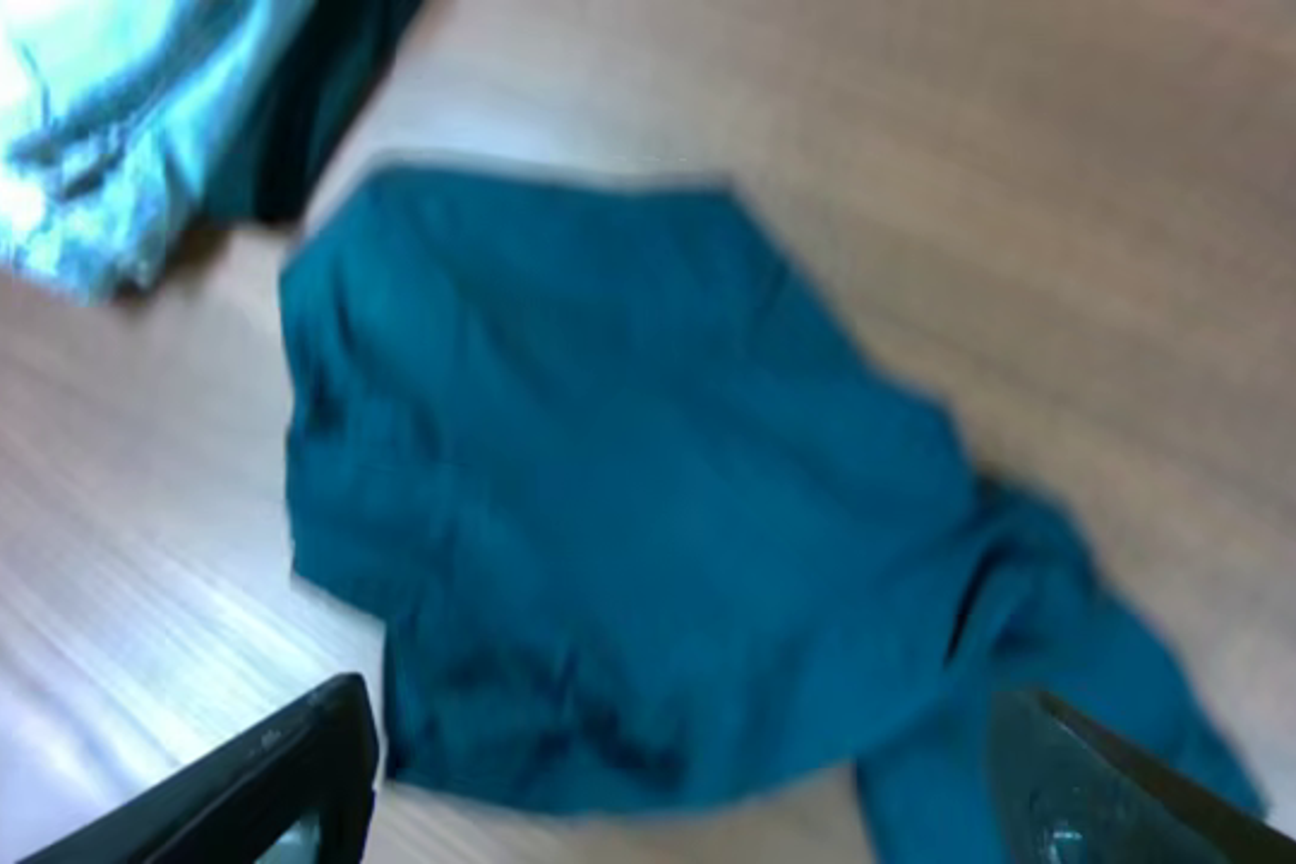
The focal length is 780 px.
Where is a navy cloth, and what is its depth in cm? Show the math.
Location: (699, 574)
Endpoints: (752, 793), (789, 259)
Span in the image = sqrt((789 - 752)**2 + (793 - 259)**2) = 535 px
True span ~ 24.5 cm
Distance = focal length * true span / span in the image = 780 * 24.5 / 535 = 35.7 cm
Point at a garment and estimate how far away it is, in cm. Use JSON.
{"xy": [337, 56], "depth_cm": 45.1}
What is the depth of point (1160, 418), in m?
0.37
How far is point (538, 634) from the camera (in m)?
0.36
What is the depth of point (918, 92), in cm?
41.1
